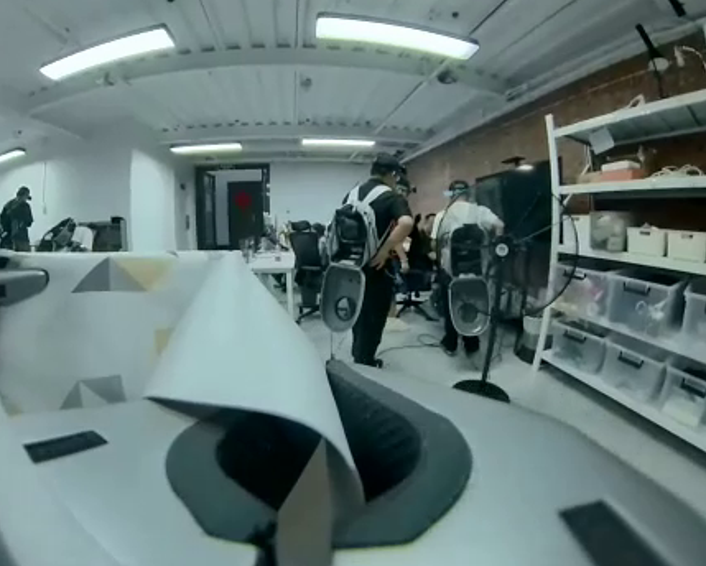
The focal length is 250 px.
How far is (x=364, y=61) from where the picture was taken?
184.7 centimetres

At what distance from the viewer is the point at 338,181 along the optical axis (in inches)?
160.59

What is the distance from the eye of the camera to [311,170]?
12.989 feet

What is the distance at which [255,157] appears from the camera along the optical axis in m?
3.75

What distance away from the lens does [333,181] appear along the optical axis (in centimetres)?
406.5
